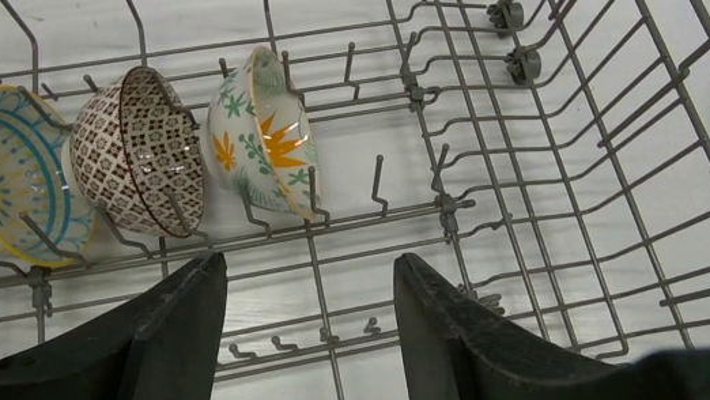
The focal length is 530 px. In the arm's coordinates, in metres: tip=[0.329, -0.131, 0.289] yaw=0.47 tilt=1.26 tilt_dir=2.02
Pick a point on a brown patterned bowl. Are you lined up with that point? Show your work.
Brown patterned bowl: pixel (144, 114)
Spot straight below the gripper: (301, 350)
Gap right in the image ≈ -0.118 m
Gap up in the image ≈ 0.161 m
Image right, in the arm's axes = (cos(yaw), sin(yaw)) = (cos(0.47), sin(0.47)) = (0.892, 0.453)
Image up, in the arm's axes = (-sin(yaw), cos(yaw)) = (-0.453, 0.892)
Move = gap right × image right + gap up × image up = -0.118 × (0.892, 0.453) + 0.161 × (-0.453, 0.892) = (-0.178, 0.090) m
New position = tip + move = (0.329, -0.131) + (-0.178, 0.090) = (0.151, -0.041) m
Distance to move = √((-0.178)² + 0.090²) = 0.199 m
Lined up (within 0.02 m)? 0.199 ≥ 0.02, so no
